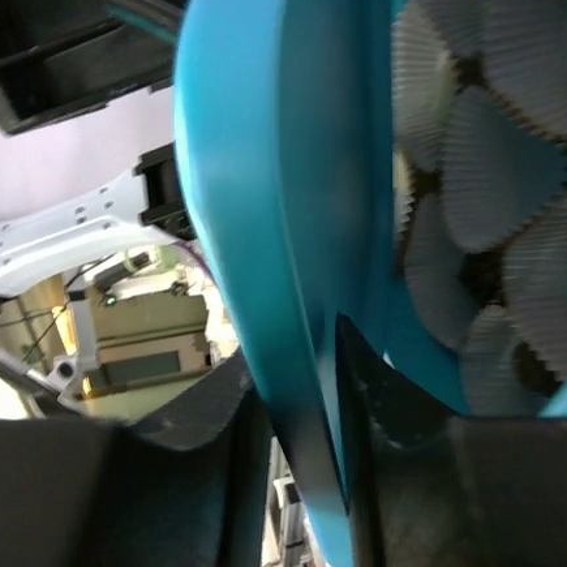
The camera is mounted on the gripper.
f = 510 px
The z-distance from the camera to the white pleated paper cup at (446,306) is 24.5 centimeters.
The true width of the white pleated paper cup at (446,306) is 2.9 centimeters.
The longest visible dimension of the white pleated paper cup at (446,306) is 7.0 centimeters.
